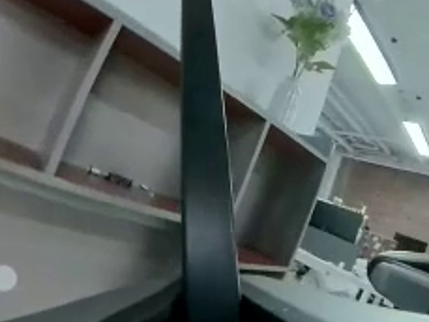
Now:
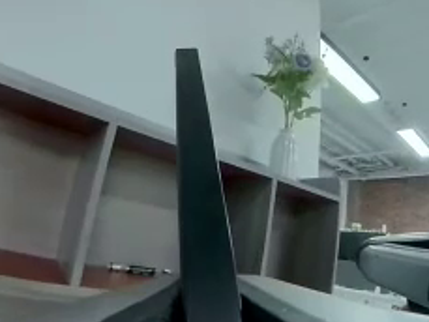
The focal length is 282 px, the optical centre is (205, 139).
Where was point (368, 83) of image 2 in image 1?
[388, 65]
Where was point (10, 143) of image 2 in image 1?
[12, 27]
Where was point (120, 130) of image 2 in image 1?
[123, 30]
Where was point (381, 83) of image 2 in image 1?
[401, 69]
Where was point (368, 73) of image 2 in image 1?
[391, 56]
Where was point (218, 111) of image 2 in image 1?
[229, 43]
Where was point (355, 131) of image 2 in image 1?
[361, 110]
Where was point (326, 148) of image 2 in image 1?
[329, 118]
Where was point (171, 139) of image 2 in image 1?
[173, 53]
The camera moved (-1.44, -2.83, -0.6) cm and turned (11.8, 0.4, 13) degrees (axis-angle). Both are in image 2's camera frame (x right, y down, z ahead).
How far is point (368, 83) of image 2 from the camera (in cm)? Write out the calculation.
Match in image 1: (388, 65)
Lens distortion: too large to triangulate
Depth ≈ 230.9 cm
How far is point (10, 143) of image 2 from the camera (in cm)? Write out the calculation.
Match in image 1: (12, 27)
Lens distortion: too large to triangulate
Depth ≈ 38.5 cm
